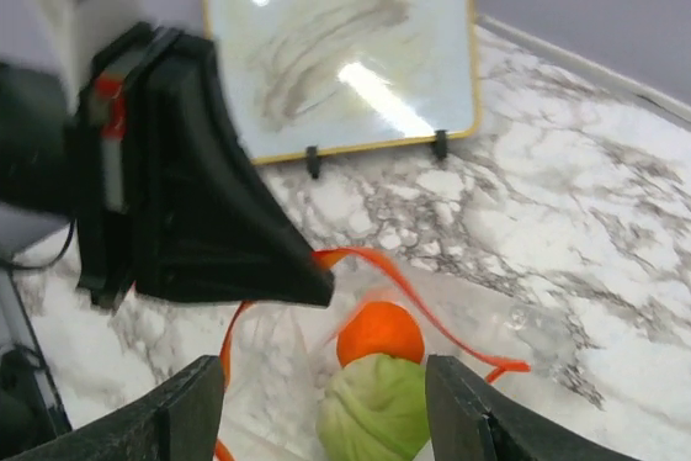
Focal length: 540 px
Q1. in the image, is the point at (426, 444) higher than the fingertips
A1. no

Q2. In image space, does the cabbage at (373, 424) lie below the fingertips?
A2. yes

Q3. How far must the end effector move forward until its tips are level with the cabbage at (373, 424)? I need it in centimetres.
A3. 8.5

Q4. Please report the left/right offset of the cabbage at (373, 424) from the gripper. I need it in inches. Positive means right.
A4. 0.9

